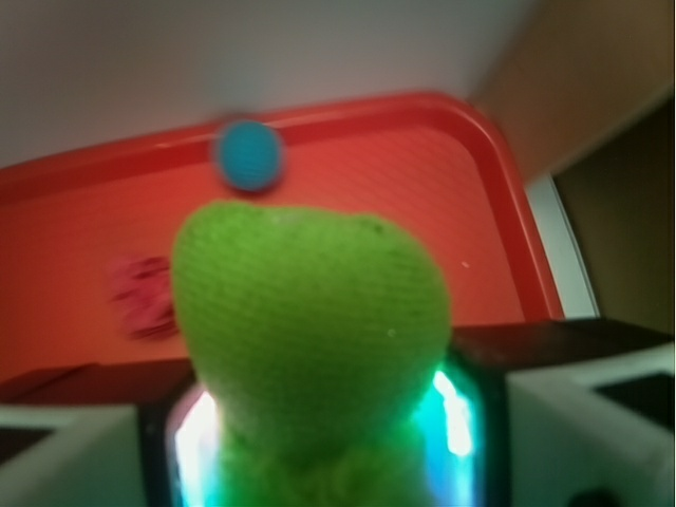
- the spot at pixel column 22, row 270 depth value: 21.1 cm
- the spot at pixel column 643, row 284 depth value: 19.6 cm
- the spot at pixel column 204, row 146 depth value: 22.5 cm
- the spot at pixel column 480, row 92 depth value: 24.4 cm
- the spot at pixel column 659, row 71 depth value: 12.9 cm
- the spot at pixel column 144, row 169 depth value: 22.5 cm
